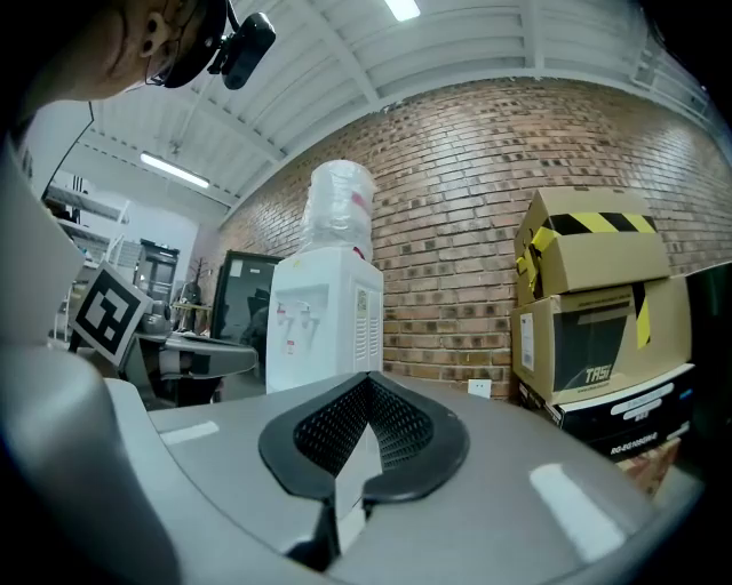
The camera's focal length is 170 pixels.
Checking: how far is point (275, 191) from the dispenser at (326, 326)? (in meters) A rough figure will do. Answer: Around 1.99 m.
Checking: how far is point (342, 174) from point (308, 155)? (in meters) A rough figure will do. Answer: Around 1.42 m.
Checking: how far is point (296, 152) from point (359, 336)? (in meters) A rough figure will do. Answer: Around 2.29 m.
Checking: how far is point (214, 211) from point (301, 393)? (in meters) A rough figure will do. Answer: Around 4.53 m.
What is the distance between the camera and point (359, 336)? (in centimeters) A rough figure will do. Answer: The camera is 48 cm from point (359, 336).
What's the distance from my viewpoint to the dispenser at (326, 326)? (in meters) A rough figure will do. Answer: Looks like 0.44 m.
